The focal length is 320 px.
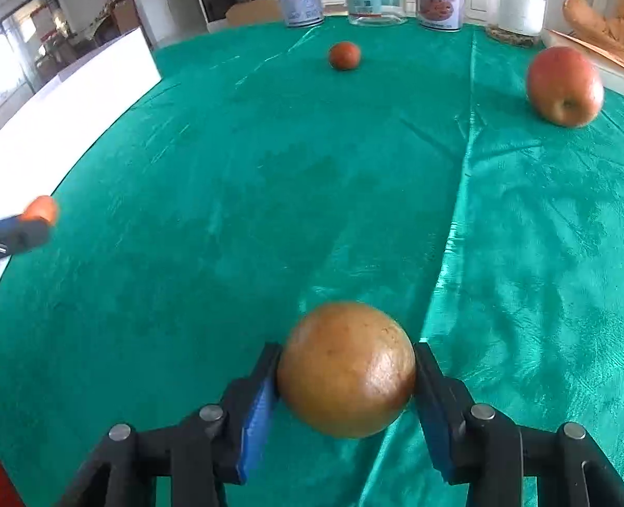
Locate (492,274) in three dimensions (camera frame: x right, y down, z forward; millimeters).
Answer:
(86, 9, 136)

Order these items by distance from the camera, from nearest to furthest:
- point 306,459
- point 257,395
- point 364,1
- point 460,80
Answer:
point 257,395, point 306,459, point 460,80, point 364,1

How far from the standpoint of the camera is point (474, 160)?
18.0 centimetres

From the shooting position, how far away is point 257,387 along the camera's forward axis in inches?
3.53

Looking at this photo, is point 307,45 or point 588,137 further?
point 307,45

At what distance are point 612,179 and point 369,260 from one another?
0.650 feet

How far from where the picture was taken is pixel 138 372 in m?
0.14

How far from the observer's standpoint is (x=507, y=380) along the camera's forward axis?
0.11 m

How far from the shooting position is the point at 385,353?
91 mm

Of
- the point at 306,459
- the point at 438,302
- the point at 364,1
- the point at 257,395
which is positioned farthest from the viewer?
the point at 364,1

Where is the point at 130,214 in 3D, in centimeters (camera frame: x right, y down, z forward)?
(-14.0, -3.1, 21.8)

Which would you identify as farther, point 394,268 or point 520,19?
point 520,19

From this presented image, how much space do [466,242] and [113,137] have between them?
39.1 cm

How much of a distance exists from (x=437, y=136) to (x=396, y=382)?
0.17 m

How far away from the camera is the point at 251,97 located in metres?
0.28

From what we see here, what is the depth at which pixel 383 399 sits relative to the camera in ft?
0.29

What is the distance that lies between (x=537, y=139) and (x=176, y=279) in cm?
26.3

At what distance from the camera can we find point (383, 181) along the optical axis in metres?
0.18

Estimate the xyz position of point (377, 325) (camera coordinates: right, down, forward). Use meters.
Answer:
(0.020, 0.022, 0.097)

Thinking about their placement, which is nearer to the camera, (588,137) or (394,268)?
(394,268)

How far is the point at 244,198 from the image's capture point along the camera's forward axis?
0.20m

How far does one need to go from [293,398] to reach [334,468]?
0.134 ft

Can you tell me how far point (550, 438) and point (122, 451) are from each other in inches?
4.48
